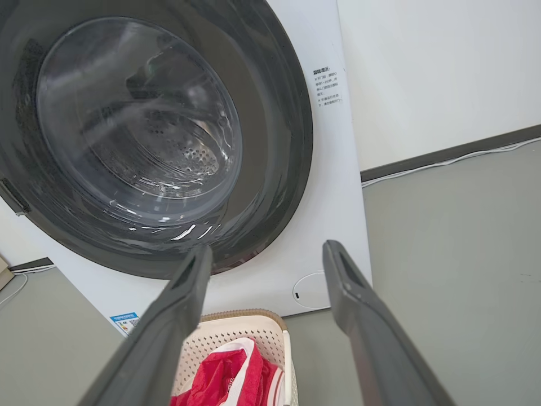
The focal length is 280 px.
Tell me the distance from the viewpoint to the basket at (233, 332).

50.2 centimetres.

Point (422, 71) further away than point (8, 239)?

No.

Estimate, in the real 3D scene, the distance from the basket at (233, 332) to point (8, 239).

121.6 centimetres.

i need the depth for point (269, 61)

33.0 centimetres.

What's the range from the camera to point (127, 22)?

31.9 centimetres.

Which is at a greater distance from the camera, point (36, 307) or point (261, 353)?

Point (36, 307).

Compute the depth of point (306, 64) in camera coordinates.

36.9 centimetres.

